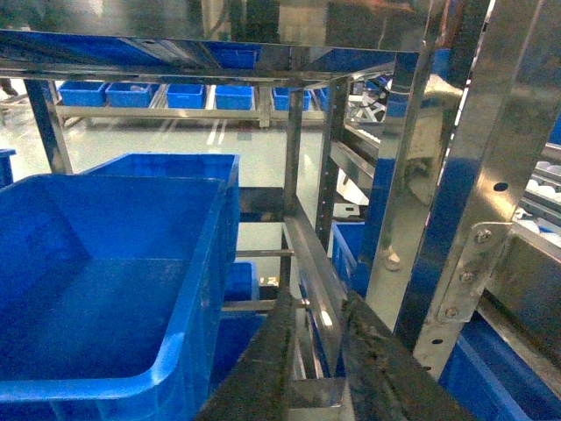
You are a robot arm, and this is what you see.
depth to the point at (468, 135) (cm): 28
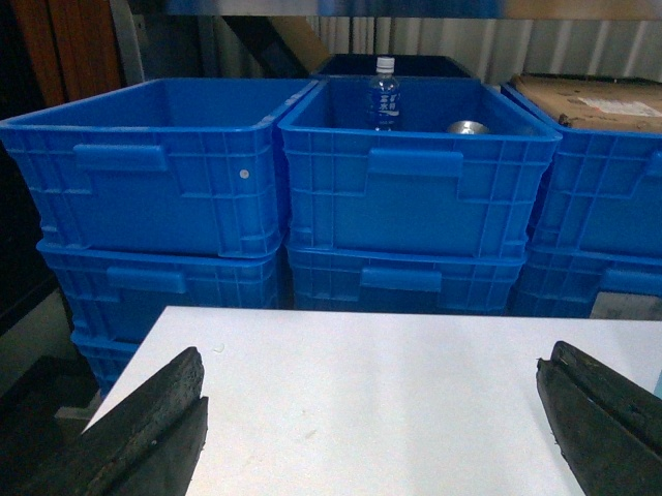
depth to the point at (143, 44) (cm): 76
